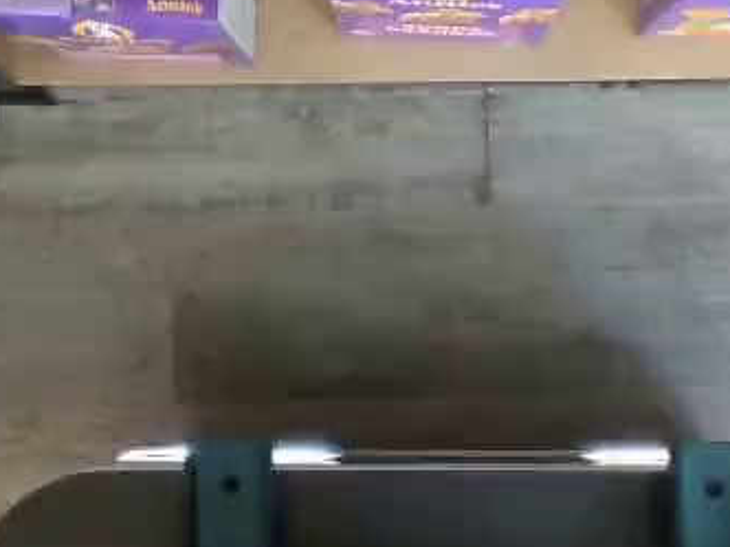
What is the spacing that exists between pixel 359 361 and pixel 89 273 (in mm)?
218

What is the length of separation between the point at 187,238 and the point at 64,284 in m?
0.101

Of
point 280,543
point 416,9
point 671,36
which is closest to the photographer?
point 280,543

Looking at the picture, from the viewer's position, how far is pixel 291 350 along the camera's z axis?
1.011 metres

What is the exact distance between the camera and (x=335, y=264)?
39.74 inches

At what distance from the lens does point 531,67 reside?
93.7 centimetres

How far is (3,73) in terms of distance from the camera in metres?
0.954

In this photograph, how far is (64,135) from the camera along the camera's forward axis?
1.018 m

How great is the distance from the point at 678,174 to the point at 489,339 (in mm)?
189

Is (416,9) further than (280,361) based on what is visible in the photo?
No

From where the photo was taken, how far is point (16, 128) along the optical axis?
1.019 meters

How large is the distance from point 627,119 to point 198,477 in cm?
49.4

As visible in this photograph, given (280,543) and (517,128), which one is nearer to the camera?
(280,543)

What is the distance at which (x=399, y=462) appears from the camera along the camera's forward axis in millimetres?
693

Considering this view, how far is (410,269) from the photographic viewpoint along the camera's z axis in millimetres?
1007

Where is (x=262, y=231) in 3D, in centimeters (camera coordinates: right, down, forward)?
(-7.8, -3.2, 101.2)

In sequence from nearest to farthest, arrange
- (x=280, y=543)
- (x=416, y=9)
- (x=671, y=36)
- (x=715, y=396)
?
(x=280, y=543) < (x=416, y=9) < (x=671, y=36) < (x=715, y=396)

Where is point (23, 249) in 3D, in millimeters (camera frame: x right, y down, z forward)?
(-262, -19, 1020)

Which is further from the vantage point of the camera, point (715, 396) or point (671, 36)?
point (715, 396)

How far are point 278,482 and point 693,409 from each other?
1.431ft

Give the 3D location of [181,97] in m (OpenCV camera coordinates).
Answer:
(-0.141, -0.135, 1.015)

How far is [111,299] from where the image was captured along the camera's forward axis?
1017 mm

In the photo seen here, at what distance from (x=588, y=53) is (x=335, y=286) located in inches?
10.08
